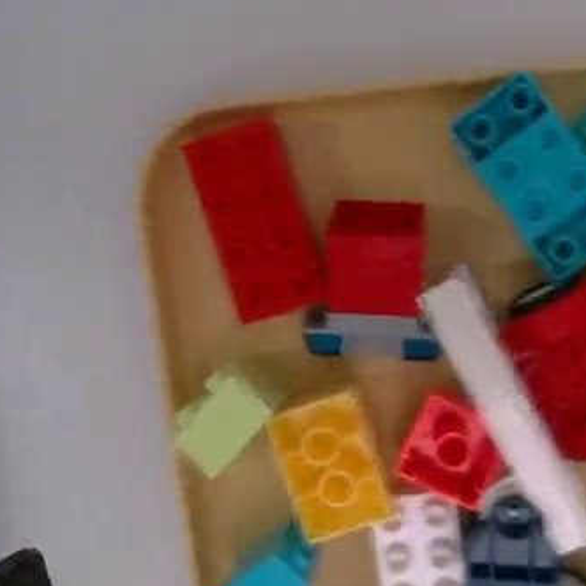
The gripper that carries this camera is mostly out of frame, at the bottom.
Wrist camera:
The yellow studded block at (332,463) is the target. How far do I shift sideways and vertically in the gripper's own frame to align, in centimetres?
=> left by 2.0, down by 7.4
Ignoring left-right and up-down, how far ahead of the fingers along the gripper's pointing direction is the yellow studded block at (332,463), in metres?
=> 0.126
